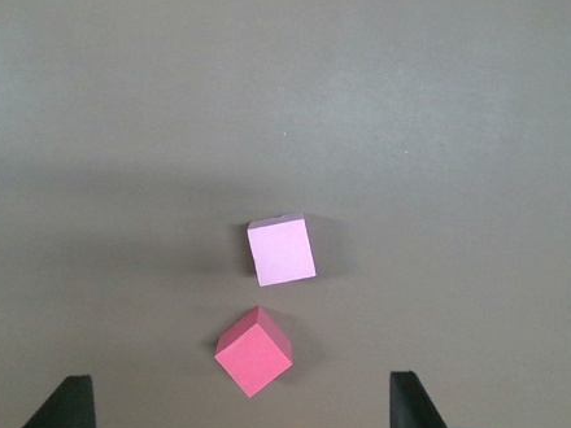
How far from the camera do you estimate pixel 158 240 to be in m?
0.573

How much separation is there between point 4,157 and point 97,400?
1.000ft

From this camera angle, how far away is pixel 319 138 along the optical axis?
0.555 meters

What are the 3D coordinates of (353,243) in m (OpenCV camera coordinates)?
(0.077, 0.033, 0.570)

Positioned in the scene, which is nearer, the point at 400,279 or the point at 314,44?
the point at 314,44

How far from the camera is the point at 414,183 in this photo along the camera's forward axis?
56.0 centimetres

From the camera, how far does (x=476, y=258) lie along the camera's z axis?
1.874ft

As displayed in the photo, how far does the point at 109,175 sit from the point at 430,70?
0.374 metres

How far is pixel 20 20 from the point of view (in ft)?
1.769

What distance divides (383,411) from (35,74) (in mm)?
555

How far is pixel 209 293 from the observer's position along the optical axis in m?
0.580

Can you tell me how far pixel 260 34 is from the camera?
540 millimetres

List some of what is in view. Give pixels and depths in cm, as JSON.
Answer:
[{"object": "crimson block", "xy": [253, 352], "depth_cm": 52.8}, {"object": "loose pink block", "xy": [280, 250], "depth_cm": 51.5}]

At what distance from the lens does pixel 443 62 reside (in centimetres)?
54.2

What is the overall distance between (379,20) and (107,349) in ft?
1.596

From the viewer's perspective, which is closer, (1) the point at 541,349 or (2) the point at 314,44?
(2) the point at 314,44

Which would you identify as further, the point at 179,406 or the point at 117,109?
the point at 179,406

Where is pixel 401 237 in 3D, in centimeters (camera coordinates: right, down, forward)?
(13.0, 2.7, 56.9)
